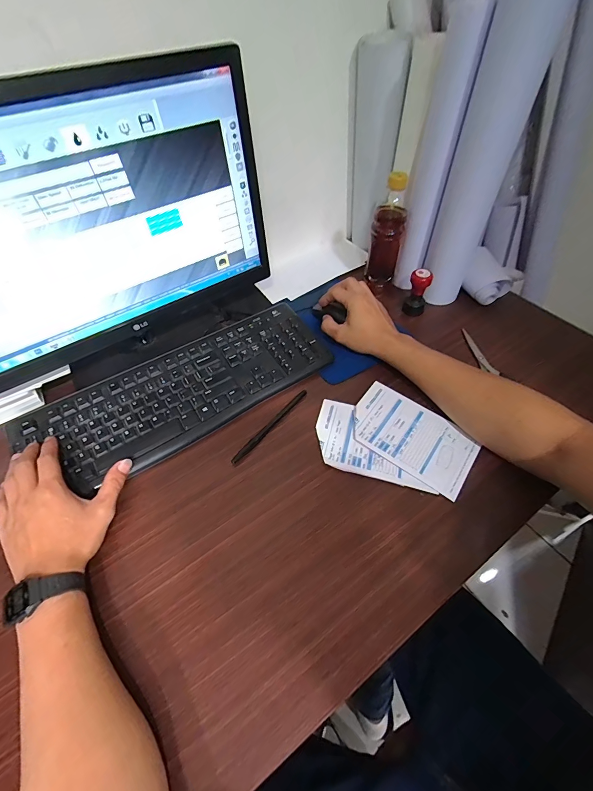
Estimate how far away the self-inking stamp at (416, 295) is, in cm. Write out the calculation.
Edge pixels: (424, 269), (410, 316)
Actual size ≈ 8.4 cm
Size in the image = √((424 - 410)² + (316 - 269)²) = 49 px
Focal length ≈ 350 px
Depth = focal length · actual size / size in the image = 350 · 8.4 / 49 = 60.0 cm
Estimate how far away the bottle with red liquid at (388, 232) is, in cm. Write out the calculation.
Edge pixels: (399, 170), (375, 294)
Actual size ≈ 21.7 cm
Size in the image = √((399 - 375)² + (294 - 170)²) = 126 px
Depth = focal length · actual size / size in the image = 350 · 21.7 / 126 = 60.3 cm
